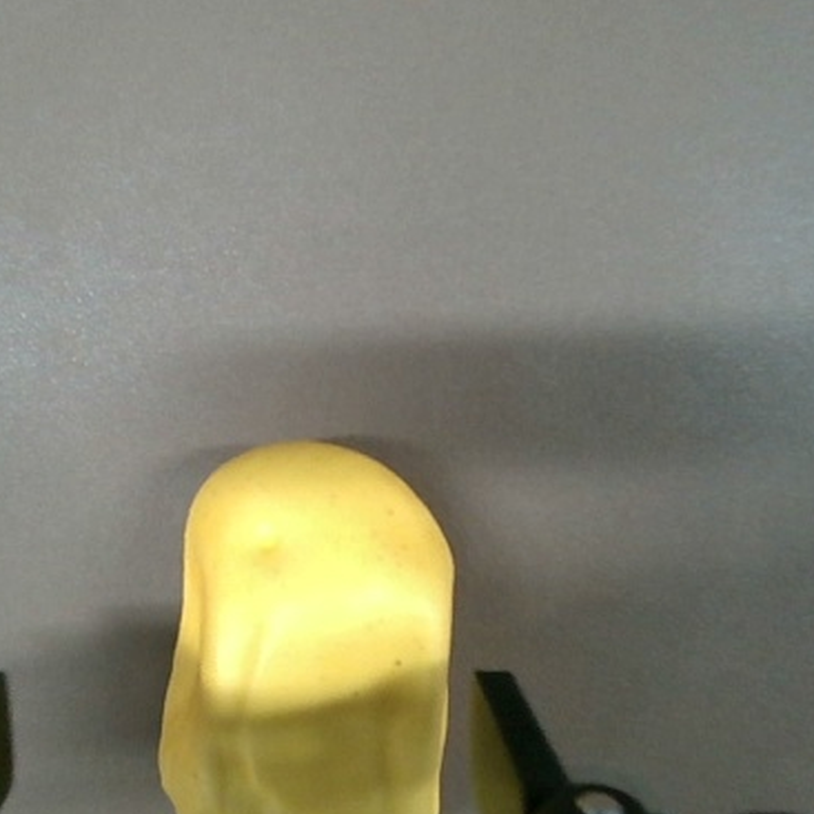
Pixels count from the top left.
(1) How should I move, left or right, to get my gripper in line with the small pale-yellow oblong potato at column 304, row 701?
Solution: Right
